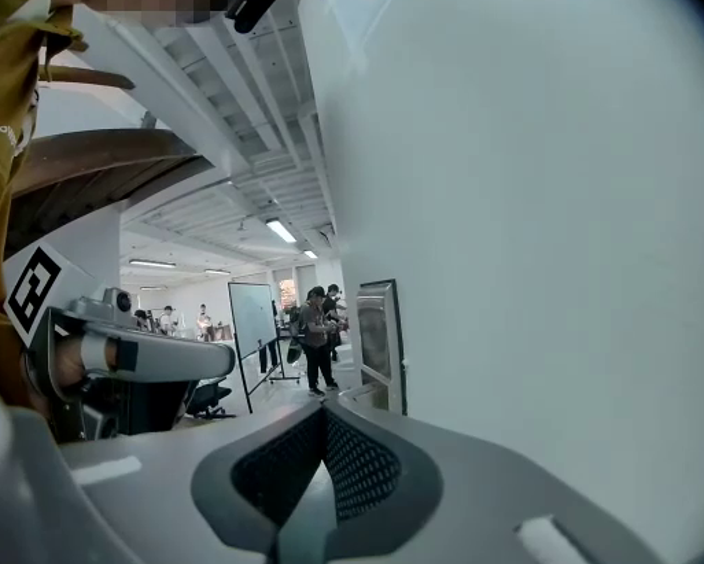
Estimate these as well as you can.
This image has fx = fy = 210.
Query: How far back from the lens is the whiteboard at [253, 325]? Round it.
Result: ~232 cm
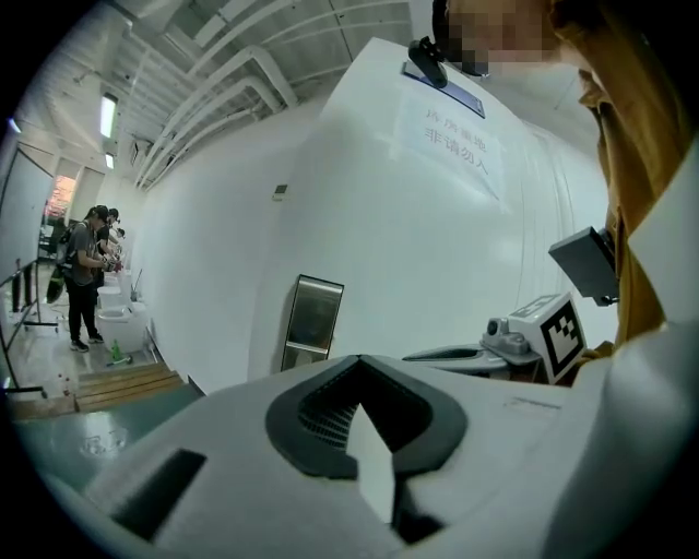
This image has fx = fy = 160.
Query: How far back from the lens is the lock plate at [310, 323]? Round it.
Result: ~21 cm
